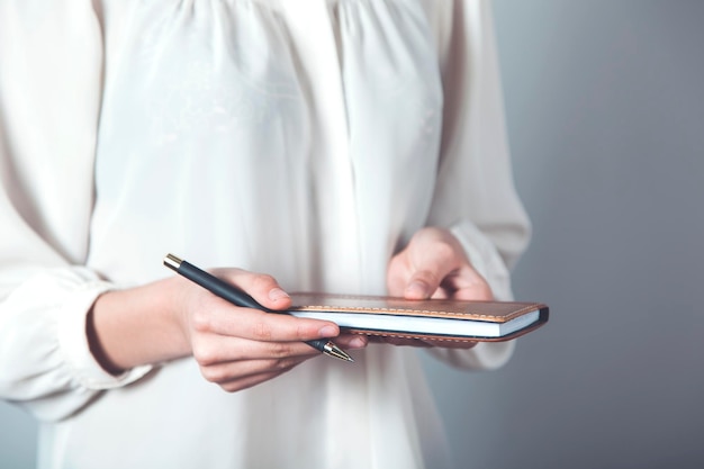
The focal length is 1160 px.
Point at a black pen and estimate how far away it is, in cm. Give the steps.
Position in the image: (241, 299)
Edge pixels: (164, 259), (353, 360)
Apparent size = sqrt((353 - 164)**2 + (360 - 259)**2) = 214 px
Real size ~ 13.8 cm
Depth = focal length * real size / apparent size = 1160 * 13.8 / 214 = 74.8 cm
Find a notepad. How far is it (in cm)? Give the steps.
Position in the image: (423, 317)
Edge pixels: (290, 310), (544, 322)
Apparent size = sqrt((544 - 290)**2 + (322 - 310)**2) = 254 px
Real size ~ 16.0 cm
Depth = focal length * real size / apparent size = 1160 * 16.0 / 254 = 73.1 cm
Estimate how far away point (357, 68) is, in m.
0.930
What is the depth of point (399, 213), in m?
0.957
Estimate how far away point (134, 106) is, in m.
0.858
